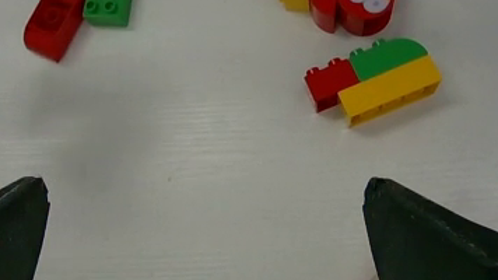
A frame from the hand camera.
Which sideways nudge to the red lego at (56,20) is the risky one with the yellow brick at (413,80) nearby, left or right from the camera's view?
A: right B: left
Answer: A
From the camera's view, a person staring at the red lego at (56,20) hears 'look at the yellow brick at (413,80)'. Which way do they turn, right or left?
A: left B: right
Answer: B
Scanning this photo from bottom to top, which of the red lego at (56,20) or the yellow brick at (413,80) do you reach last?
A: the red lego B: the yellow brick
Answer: A
